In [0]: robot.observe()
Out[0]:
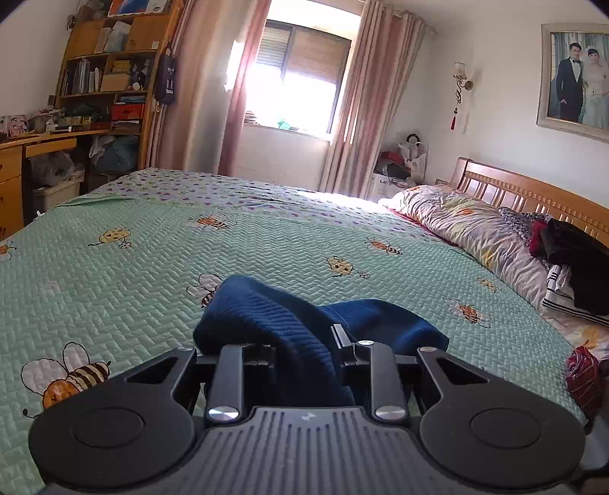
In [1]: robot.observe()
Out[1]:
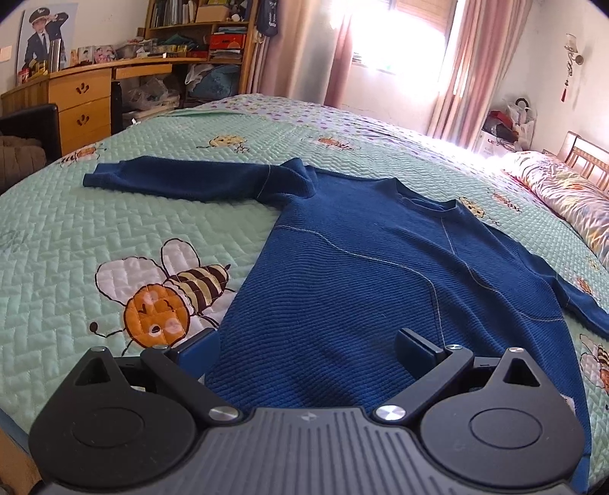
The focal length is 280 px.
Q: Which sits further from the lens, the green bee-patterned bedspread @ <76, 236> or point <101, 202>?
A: point <101, 202>
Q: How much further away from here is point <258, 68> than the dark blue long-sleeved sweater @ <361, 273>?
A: ~61.2 inches
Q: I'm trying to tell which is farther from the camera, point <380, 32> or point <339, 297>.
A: point <380, 32>
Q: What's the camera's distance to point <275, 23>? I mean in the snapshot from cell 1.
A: ~63.3 inches
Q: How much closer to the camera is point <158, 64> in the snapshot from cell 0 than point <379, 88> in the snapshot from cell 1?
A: 19.6 inches
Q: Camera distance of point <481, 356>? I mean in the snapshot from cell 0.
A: ~18.0 inches
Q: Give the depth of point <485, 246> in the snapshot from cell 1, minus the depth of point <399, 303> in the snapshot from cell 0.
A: -7.7 inches
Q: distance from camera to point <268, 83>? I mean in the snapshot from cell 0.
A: ~93.5 inches
